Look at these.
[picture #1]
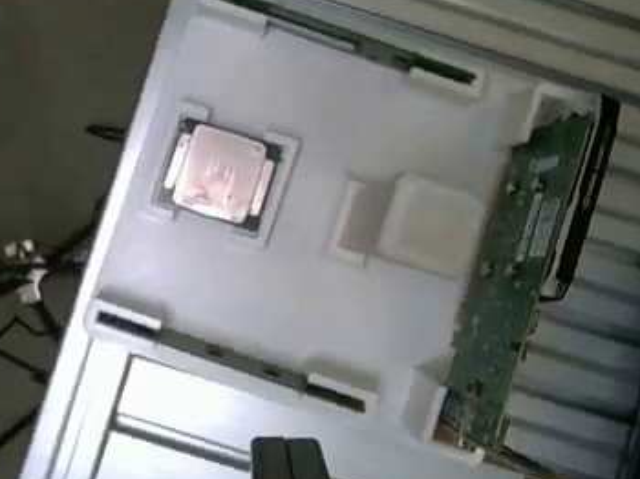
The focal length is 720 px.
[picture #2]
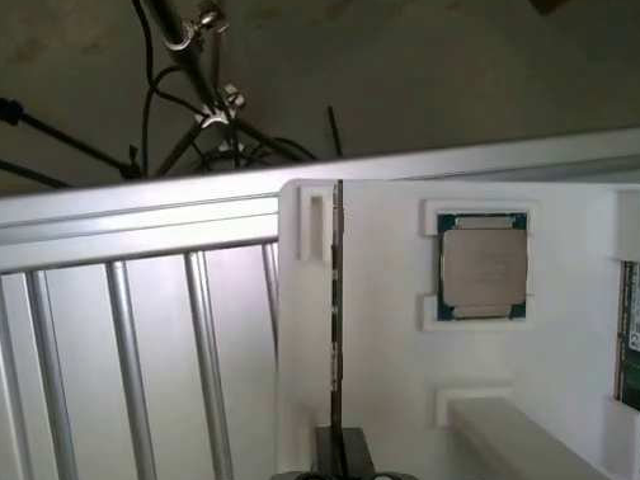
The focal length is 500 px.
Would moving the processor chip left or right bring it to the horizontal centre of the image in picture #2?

Left.

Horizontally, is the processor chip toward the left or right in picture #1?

Left.

